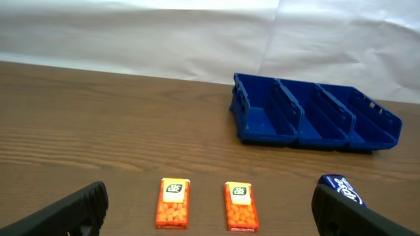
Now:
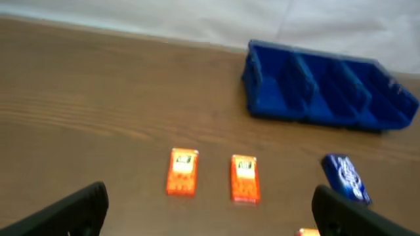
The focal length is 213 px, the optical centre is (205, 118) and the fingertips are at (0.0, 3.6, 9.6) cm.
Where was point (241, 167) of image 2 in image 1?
[235, 193]
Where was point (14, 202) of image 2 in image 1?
out of view
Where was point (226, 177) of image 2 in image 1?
[221, 206]
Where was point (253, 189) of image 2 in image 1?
[250, 216]
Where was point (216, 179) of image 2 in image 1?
[210, 209]
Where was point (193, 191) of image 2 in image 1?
[186, 222]
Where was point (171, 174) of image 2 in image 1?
[161, 205]
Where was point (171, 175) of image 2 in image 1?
[161, 206]
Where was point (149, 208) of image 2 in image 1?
out of view
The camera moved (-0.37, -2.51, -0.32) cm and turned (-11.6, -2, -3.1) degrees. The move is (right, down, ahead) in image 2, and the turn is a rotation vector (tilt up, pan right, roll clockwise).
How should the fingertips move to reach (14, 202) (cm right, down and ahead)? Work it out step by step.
Same point in image 1: out of view, so can't triangulate
Estimated depth ≈ 24.1 cm
Right of the camera ≈ -21.8 cm
Down from the camera ≈ 9.6 cm
From the fingertips = (right, down, depth) − fingertips = (-21.8, 9.6, 24.1) − (0.0, 3.6, 9.6) = (-21.8, 6.0, 14.5) cm
Would closing now pinch that exact spot? no
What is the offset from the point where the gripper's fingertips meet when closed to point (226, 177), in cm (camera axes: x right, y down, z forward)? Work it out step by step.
Same point in image 1: (221, 206)
Lens distortion: small
Corrected for the turn = (221, 206) rotated by (11.6, 2, 3.1) degrees = (224, 160)
Shift in y = 160 − 177 = -17 px
Pixels from centre = 160 − 118 = 42 px
Depth = (focal length × move down − pixels from centre × move ahead) ÷ shift = (213 × (-2.51) − 42 × (-0.32)) ÷ (-17) = (-534.63 − (-13.44)) ÷ (-17) = -521.19 ÷ (-17) = 30.7 cm
Right of the camera = (x − centre x) × depth ÷ focal length = (226 − 205) × 30.7 ÷ 213 = 3.0 cm
Down from the camera = (y − centre y) × depth ÷ focal length = (177 − 118) × 30.7 ÷ 213 = 8.5 cm
From the fingertips = (right, down, depth) − fingertips = (3.0, 8.5, 30.7) − (0.0, 3.6, 9.6) = (3.0, 4.9, 21.1) cm
Would closing now pinch that exact spot? no
